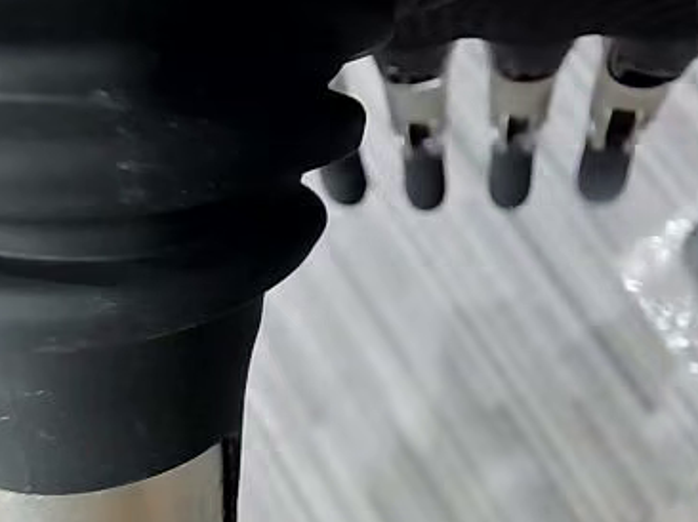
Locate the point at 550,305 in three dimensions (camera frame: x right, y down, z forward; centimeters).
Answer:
(20.1, 4.5, 55.4)

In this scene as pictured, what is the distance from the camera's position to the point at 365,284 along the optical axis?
0.649m

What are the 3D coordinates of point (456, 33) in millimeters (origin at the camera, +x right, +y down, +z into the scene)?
(17, -36, 89)

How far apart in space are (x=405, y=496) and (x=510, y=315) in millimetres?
245

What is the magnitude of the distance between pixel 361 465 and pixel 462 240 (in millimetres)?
290

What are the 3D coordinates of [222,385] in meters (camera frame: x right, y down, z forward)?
(-0.015, 0.015, 0.072)

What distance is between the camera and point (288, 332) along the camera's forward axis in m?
0.703

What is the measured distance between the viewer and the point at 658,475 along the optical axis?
20.41 inches

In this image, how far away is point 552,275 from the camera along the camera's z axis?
551mm

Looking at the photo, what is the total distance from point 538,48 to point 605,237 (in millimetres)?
485

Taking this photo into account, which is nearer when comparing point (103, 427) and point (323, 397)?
point (103, 427)

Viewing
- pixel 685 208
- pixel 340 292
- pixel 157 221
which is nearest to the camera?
pixel 157 221

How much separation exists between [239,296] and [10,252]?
0.067 feet

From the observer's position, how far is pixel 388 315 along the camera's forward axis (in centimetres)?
63.9

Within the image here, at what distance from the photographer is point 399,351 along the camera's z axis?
2.087 ft

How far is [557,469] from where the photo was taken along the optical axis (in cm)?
56.4

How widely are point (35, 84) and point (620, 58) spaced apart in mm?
90

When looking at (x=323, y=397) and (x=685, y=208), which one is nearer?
(x=685, y=208)

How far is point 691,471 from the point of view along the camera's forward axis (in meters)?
0.505

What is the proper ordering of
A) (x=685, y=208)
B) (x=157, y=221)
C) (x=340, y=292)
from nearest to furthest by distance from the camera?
(x=157, y=221) < (x=685, y=208) < (x=340, y=292)

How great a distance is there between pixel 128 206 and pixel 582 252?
21.27 inches

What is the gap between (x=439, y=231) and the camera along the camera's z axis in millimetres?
602

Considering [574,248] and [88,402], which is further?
[574,248]
